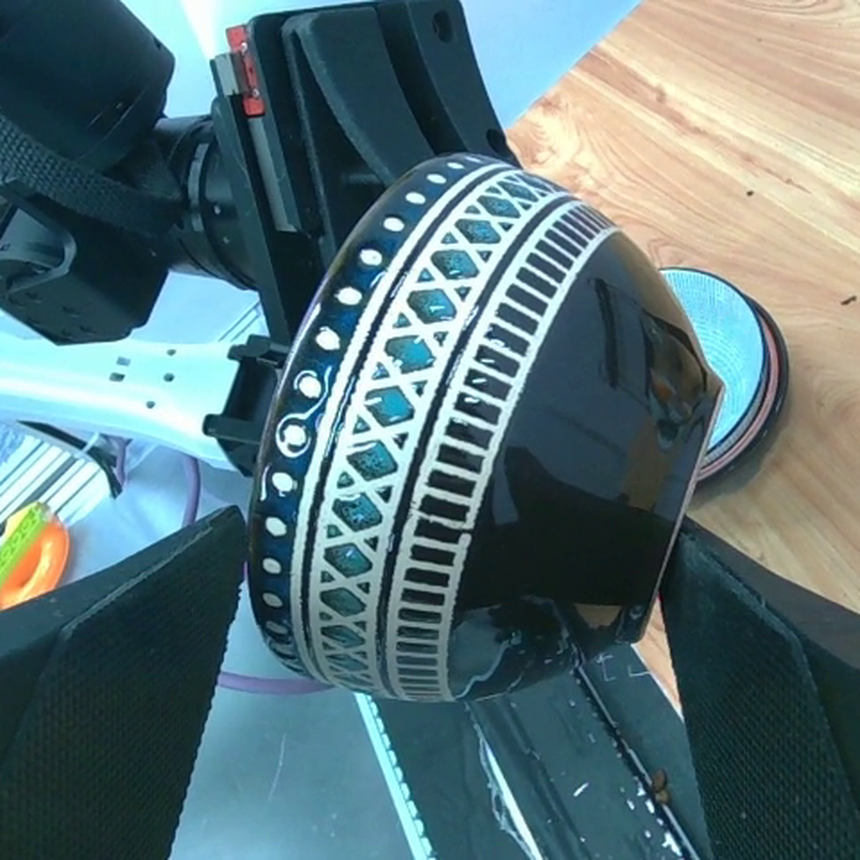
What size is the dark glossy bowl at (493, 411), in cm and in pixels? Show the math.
True size ≈ 9.0 cm
Edges: (395, 696), (569, 195)
Size in pixels = √((569 - 395)² + (696 - 195)²) = 530 px
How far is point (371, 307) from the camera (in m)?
0.113
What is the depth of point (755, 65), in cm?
54.4
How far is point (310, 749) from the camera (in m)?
0.481
